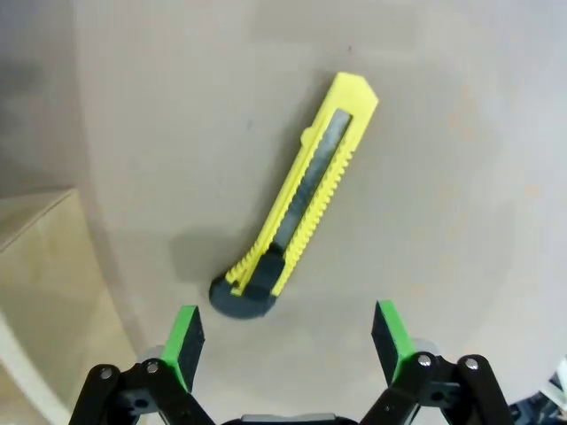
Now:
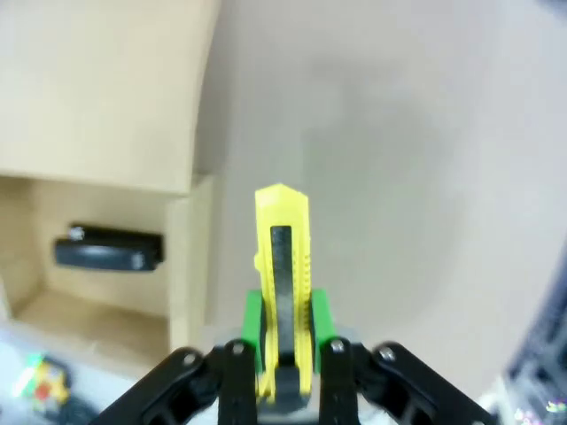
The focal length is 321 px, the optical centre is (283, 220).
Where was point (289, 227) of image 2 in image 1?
moved
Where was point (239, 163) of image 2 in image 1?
[109, 159]
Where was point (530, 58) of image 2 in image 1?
out of view
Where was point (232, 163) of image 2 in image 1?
[99, 161]
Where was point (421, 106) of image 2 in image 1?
out of view
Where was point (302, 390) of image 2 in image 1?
moved
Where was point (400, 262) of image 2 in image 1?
[432, 270]
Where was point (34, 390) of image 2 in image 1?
out of view
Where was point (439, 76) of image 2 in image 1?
out of view
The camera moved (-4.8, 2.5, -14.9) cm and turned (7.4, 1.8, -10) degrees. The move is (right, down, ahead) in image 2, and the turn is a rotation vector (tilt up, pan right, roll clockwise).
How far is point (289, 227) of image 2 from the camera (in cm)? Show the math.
Same point in image 1: it moved, so can't triangulate
Estimated depth: about 14.3 cm
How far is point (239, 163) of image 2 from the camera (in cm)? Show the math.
Same point in image 1: (109, 159)
Lens distortion: too large to triangulate
Estimated depth: about 29.8 cm
